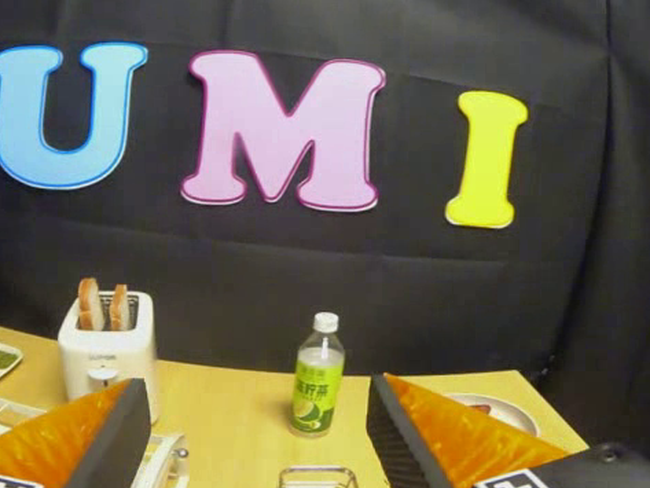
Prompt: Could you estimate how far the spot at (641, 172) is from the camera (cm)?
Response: around 82 cm

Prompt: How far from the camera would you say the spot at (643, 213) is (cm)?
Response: around 81 cm

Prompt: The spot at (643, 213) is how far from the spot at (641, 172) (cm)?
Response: around 10 cm

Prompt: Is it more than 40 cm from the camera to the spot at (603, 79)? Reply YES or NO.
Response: YES

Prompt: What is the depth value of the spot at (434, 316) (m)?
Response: around 0.89 m

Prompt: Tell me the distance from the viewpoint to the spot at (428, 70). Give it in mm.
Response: around 781 mm

